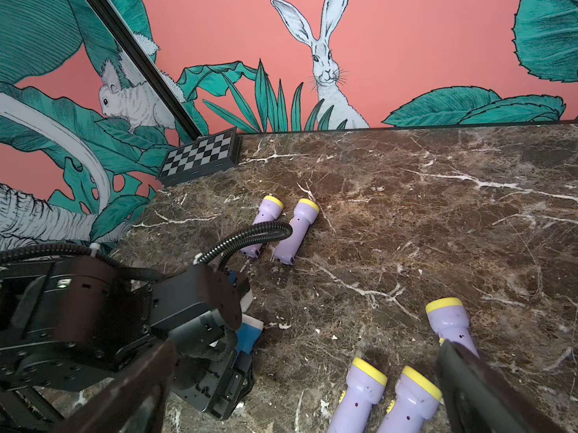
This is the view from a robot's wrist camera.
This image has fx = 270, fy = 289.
* **gripper advance to level with the lilac flashlight @ 307,209:** 39 centimetres
* **the purple flashlight @ 446,313 forward offset from the fingertips along the gripper's axis:** 18 centimetres
